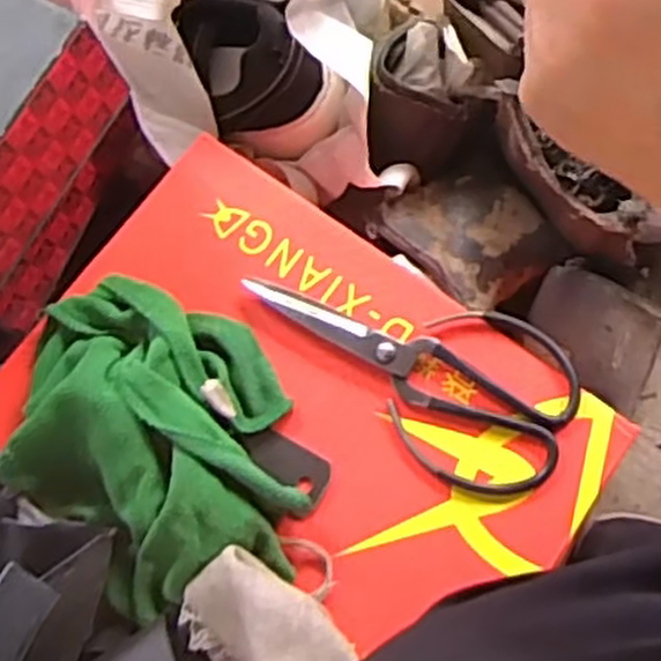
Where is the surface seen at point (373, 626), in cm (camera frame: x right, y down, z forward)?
(2.4, 15.4, 48.5)

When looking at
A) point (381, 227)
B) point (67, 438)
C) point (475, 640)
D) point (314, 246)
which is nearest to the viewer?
point (475, 640)

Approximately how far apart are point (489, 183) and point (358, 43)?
0.436 ft

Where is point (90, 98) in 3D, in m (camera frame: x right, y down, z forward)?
(-0.130, -0.127, 0.492)

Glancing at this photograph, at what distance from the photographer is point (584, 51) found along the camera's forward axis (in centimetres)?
18.1

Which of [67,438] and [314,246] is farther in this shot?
[314,246]

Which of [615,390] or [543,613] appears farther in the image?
[615,390]

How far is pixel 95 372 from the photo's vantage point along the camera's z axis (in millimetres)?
475

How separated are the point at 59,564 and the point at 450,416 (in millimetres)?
209

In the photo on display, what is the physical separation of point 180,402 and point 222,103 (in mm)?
228

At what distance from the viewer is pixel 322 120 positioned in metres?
0.620

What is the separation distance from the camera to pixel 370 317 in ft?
1.703

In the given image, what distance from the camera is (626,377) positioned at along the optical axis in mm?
599

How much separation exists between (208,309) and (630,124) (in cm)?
36.5

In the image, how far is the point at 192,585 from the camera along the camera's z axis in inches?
18.29

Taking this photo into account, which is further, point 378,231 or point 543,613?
point 378,231

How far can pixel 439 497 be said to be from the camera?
1.623ft

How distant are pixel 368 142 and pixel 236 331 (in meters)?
0.166

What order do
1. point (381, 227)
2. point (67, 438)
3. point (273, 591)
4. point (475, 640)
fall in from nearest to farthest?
1. point (475, 640)
2. point (273, 591)
3. point (67, 438)
4. point (381, 227)

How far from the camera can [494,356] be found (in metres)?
0.507

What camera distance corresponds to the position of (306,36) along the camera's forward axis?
55.9 centimetres

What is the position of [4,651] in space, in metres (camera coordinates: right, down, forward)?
(-0.138, 0.135, 0.417)

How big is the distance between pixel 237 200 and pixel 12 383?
0.161 m
